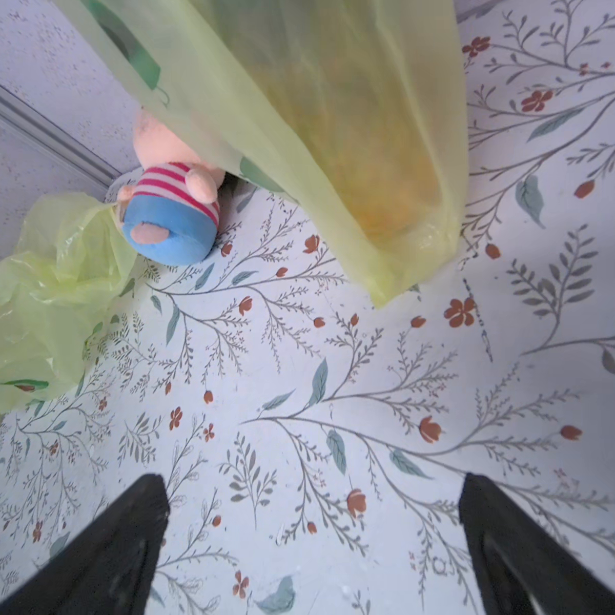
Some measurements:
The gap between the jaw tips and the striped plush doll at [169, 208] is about 11 inches.
